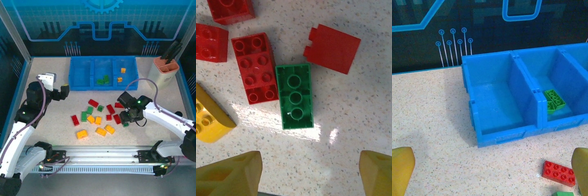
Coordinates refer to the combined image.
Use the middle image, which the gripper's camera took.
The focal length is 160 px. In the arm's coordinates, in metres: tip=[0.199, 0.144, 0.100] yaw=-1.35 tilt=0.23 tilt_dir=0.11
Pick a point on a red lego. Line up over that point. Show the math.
Red lego: at (254, 67)
Spot straight below the gripper: (308, 118)
Error right in the image: about -0.050 m
Error up in the image: about 0.051 m
Image right, in the arm's axes = (cos(yaw), sin(yaw)) = (cos(-1.35), sin(-1.35)) = (0.219, -0.976)
Image up, in the arm's axes = (-sin(yaw), cos(yaw)) = (0.976, 0.219)
Move = error right * image right + error up * image up = -0.050 * (0.219, -0.976) + 0.051 * (0.976, 0.219) = (0.039, 0.060) m
Target = tip + move = (0.199, 0.144) + (0.039, 0.060) = (0.238, 0.204) m
Length of the move = sqrt(0.039^2 + 0.060^2) = 0.072 m
Lined up already (within 0.02 m)? 0.072 >= 0.02, so no
